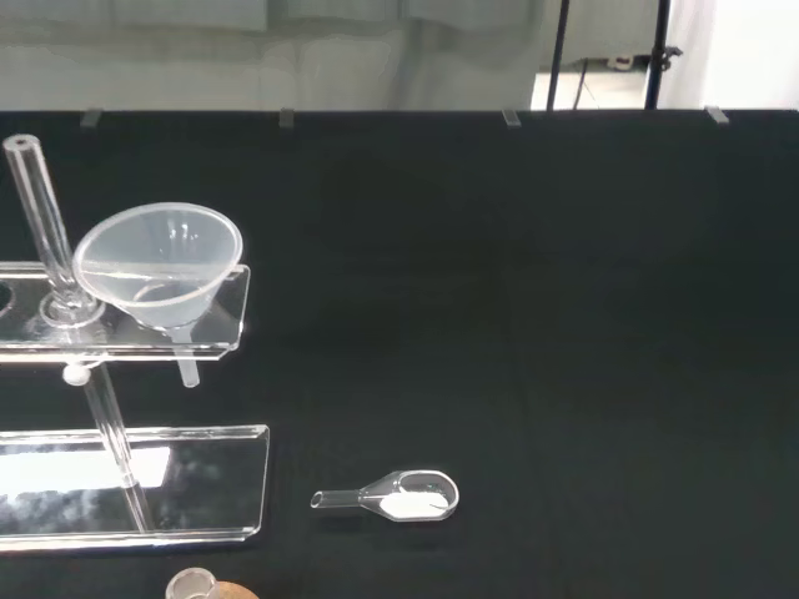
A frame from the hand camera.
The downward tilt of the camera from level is 41°.
